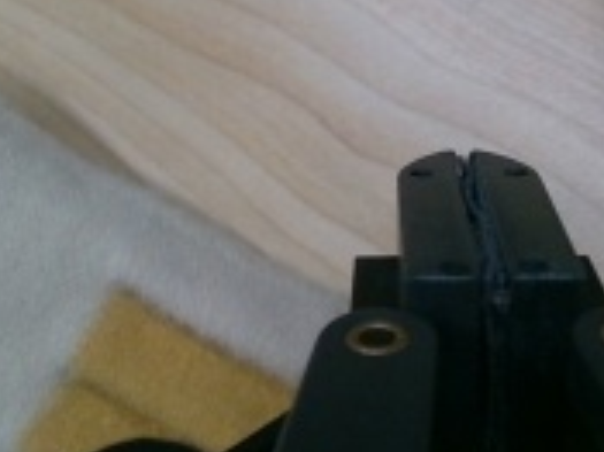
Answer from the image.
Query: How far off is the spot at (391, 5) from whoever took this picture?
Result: around 17.4 cm
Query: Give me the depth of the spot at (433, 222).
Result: around 8.7 cm
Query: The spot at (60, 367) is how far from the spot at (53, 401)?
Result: around 0.8 cm
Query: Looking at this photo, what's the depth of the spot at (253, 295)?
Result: around 15.7 cm
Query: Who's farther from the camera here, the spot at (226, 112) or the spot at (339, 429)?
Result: the spot at (226, 112)
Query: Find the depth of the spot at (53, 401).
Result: around 15.7 cm
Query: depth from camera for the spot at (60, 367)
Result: around 16.2 cm
